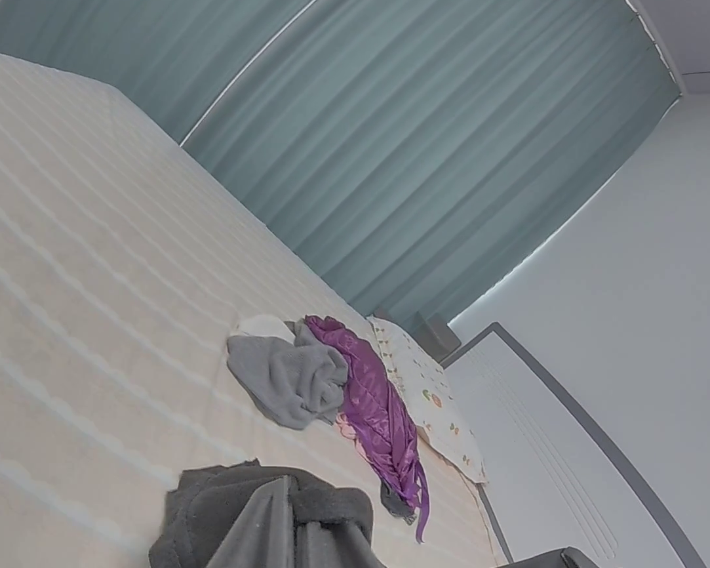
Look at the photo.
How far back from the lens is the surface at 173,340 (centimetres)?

41.5 cm

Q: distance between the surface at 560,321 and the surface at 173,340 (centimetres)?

147.8 cm

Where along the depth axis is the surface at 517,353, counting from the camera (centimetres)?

138.7 cm

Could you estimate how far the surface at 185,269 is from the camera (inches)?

22.7 in

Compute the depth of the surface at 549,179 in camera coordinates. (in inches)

68.7 in

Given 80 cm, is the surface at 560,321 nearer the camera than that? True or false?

false

